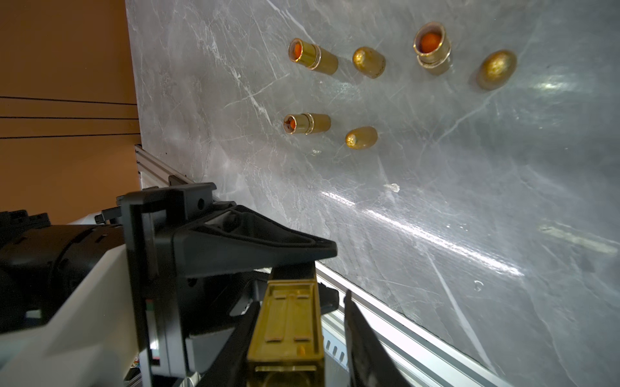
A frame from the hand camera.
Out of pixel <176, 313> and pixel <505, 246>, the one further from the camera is pixel <505, 246>.
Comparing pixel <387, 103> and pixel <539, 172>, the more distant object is pixel <387, 103>.
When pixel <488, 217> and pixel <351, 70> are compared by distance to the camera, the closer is pixel <488, 217>.
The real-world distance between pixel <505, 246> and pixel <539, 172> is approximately 56 mm.
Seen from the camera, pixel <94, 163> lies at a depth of 549 mm.
